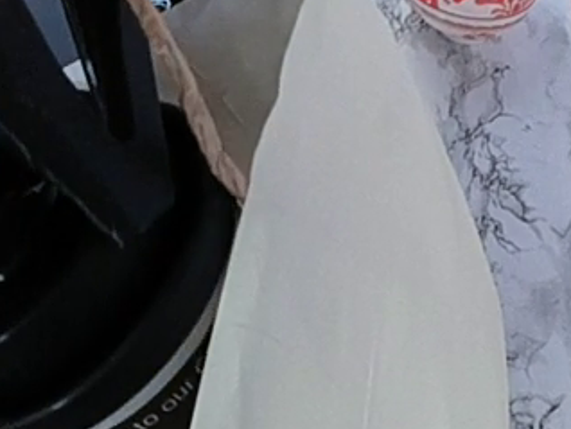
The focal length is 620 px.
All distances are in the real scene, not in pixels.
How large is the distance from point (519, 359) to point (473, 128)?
0.18 metres

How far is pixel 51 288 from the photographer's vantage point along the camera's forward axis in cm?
9.7

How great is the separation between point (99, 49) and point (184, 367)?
59 mm

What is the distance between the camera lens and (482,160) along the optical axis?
0.45m

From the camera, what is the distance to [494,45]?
0.51 meters

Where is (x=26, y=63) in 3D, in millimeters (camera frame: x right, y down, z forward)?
(-35, -22, 80)

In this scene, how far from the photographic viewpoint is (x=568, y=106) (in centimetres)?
46.7

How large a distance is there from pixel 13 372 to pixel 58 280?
0.061 ft

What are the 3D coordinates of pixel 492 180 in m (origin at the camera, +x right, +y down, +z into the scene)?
(0.152, -0.027, 0.440)

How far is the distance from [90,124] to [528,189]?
15.78 inches

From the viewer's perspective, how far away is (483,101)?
0.48 meters

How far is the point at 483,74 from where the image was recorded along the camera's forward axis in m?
0.49

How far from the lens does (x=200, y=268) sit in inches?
4.39

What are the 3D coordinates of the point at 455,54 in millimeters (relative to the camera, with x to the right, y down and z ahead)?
(146, -136, 505)

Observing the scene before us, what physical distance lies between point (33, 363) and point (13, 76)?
0.05 meters

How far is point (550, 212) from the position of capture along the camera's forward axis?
1.384ft

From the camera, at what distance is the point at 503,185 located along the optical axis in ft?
1.44
